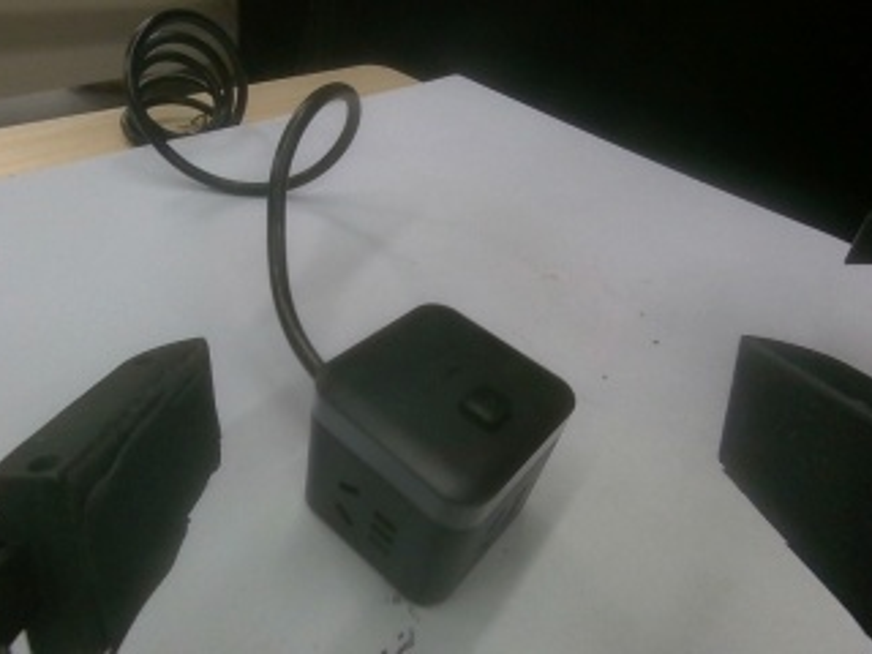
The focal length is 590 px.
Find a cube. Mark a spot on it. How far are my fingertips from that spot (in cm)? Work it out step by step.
Where the fingertips would meet: pixel (462, 366), depth ≈ 11.4 cm
Cube: pixel (440, 442), depth ≈ 15.0 cm
Ahead = object depth − fingertip depth = 15.0 − 11.4 = 3.6 cm
Right of the fingertips ≈ -0.2 cm
Down from the fingertips ≈ 2.2 cm
Distance = √(ahead² + right² + down²) = √(3.6² + (-0.2)² + 2.2²) = 4.2 cm
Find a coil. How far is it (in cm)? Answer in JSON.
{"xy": [181, 74], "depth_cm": 40.9}
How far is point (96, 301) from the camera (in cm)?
24.9
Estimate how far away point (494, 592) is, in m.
0.183
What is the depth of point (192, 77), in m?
0.409
